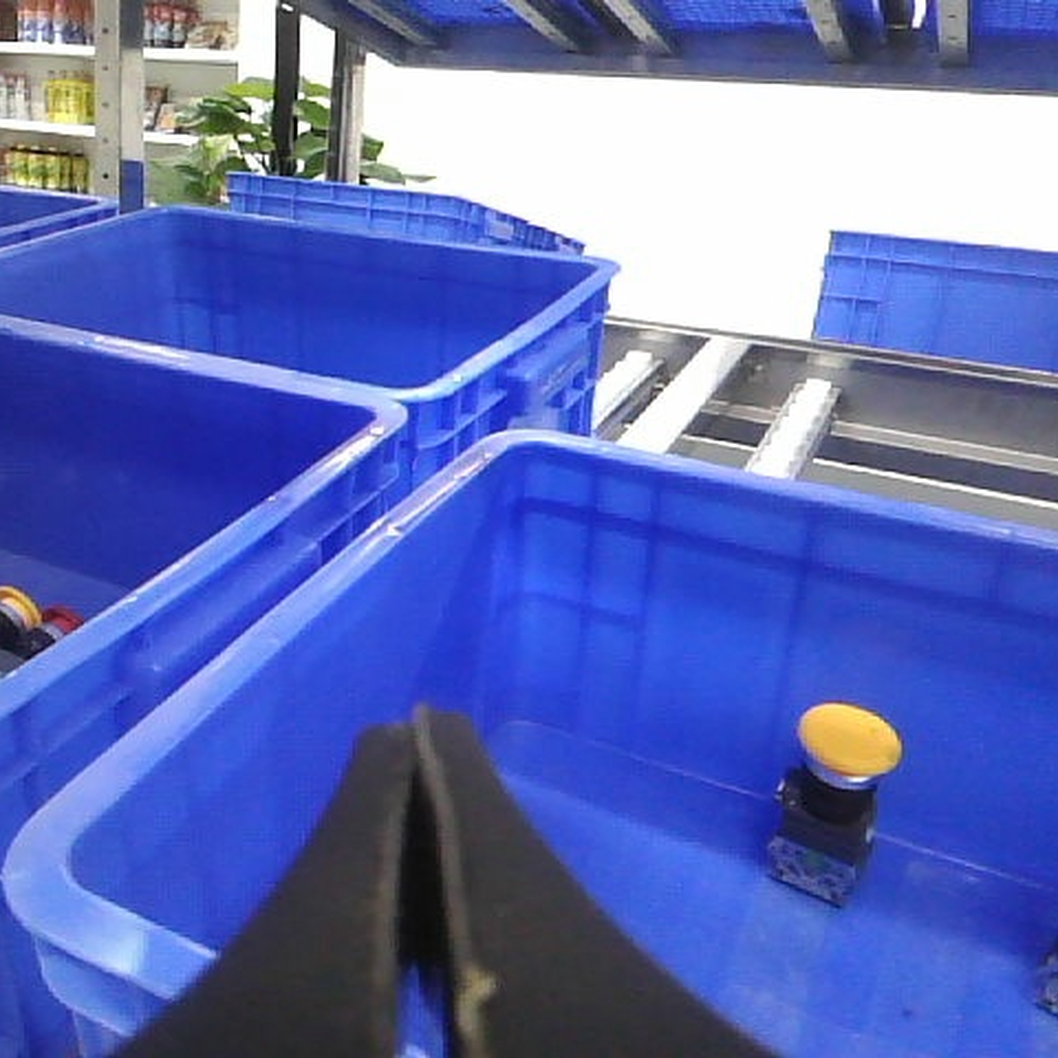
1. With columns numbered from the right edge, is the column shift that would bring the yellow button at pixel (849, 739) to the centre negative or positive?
positive
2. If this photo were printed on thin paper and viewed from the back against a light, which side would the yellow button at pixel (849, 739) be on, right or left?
left
